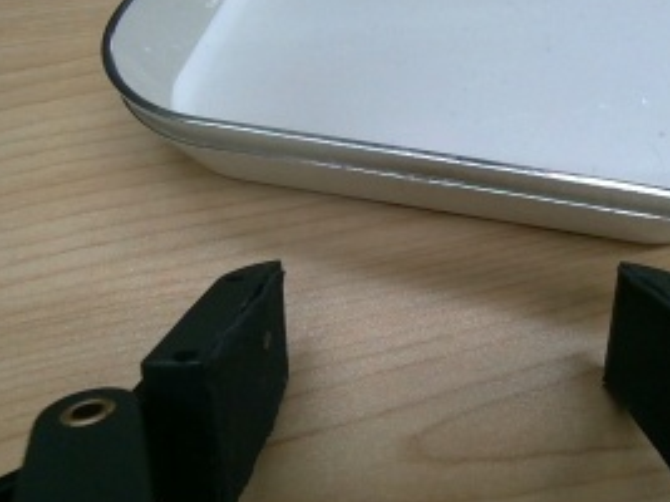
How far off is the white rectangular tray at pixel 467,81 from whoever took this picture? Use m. 0.147 m
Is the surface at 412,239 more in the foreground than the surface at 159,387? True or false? false
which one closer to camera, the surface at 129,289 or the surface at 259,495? the surface at 259,495
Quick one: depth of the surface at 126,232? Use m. 0.137 m
